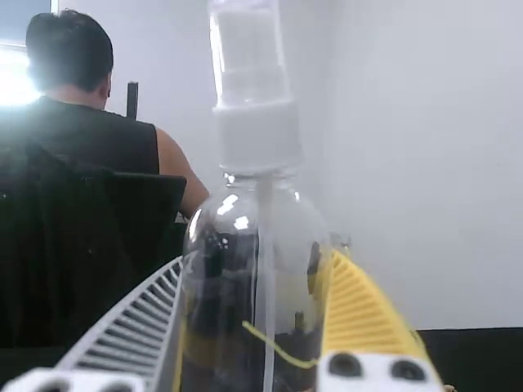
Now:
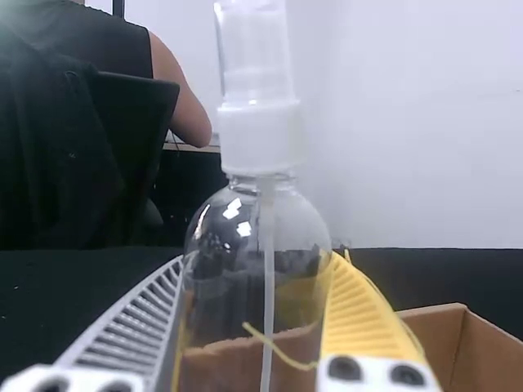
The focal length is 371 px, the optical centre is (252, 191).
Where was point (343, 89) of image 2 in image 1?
[339, 184]
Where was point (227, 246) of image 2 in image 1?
moved
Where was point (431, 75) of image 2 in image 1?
[417, 177]
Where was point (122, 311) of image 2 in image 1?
on the gripper
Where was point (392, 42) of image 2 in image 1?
[380, 146]
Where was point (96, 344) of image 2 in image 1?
on the gripper
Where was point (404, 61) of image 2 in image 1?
[392, 163]
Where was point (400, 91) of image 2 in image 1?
[391, 189]
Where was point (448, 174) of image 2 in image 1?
[442, 270]
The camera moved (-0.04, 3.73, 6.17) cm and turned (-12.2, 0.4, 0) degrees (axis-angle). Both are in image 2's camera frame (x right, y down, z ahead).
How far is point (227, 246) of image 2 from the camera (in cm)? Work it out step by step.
Same point in image 1: it moved, so can't triangulate
Estimated depth ~ 9.8 cm
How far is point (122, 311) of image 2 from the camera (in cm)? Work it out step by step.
Same point in image 1: it moves with the camera, so can't triangulate
Estimated depth ~ 9.2 cm
